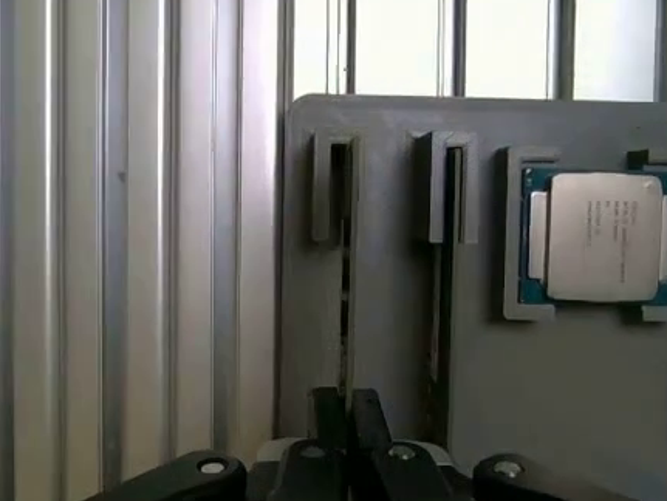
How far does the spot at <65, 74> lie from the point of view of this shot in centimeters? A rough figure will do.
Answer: approximately 21 centimeters
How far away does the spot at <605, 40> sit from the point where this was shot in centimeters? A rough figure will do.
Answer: approximately 22 centimeters
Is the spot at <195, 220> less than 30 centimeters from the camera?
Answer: yes
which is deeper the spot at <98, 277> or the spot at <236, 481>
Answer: the spot at <98, 277>
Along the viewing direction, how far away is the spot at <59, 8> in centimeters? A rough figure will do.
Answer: approximately 21 centimeters
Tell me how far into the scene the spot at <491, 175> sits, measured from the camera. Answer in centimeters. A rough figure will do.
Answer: approximately 21 centimeters
